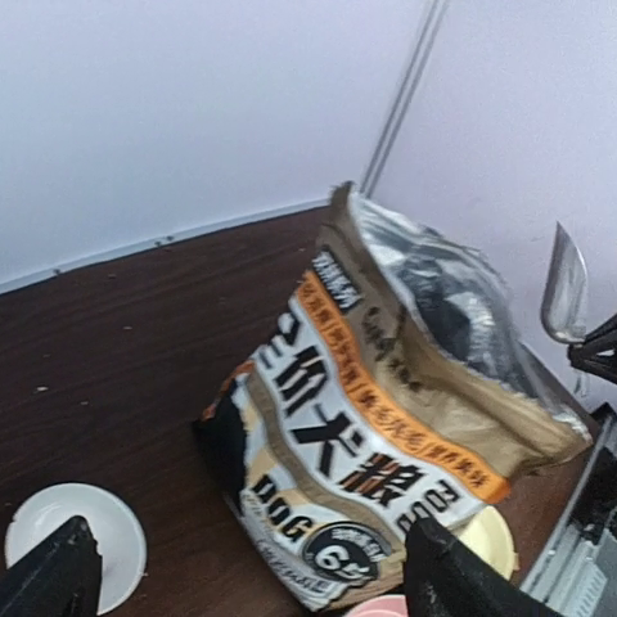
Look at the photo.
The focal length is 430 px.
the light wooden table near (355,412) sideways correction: Not in frame.
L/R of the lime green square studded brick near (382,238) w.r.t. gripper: Can't see any lime green square studded brick.
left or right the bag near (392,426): Right.
